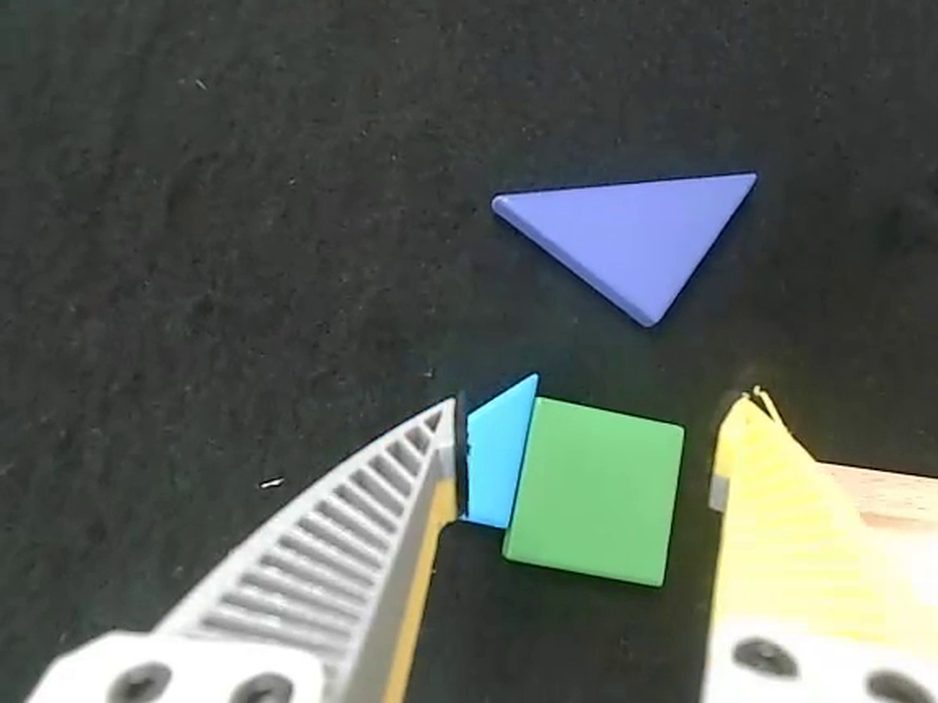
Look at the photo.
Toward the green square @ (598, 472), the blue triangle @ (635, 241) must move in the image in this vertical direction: down.
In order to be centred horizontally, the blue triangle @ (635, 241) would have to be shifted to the left.
